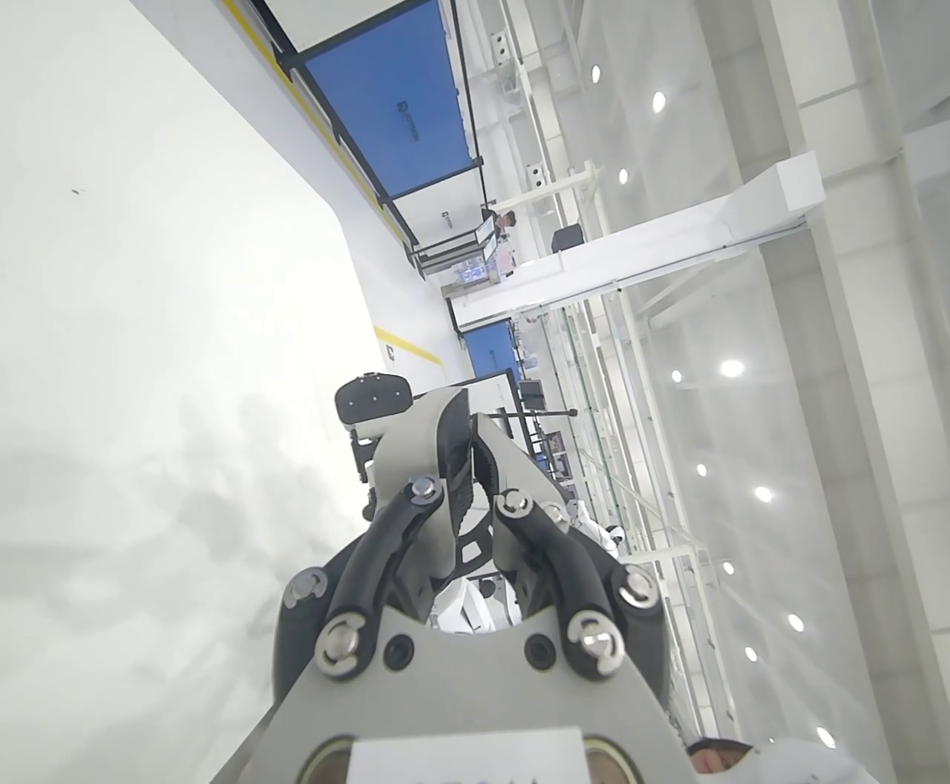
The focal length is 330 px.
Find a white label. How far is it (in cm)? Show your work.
Pixel: (536, 755)
Edges: (351, 755), (584, 755)
Size in pixels = 584 - 351 = 233 px
Real size ≈ 3.3 cm
Distance from the camera = focal length * real size / size in pixels = 330 * 3.3 / 233 = 4.7 cm
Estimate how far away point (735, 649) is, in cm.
393.6
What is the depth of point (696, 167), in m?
2.796
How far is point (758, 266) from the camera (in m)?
2.655
